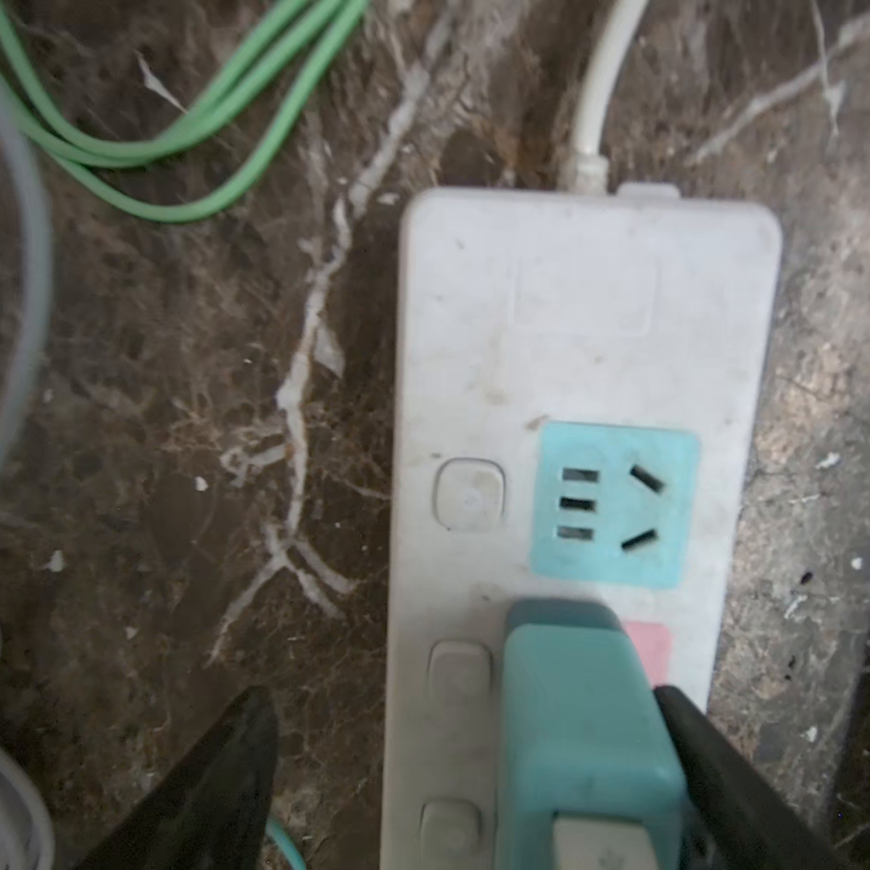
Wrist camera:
In photo terms, if a rope tied to the free teal socket is pulled leftwards, does the free teal socket move toward the centre or away from the centre?

toward the centre

If the image is read out row by row starting from the top, is the teal plug reached before the free teal socket?

no

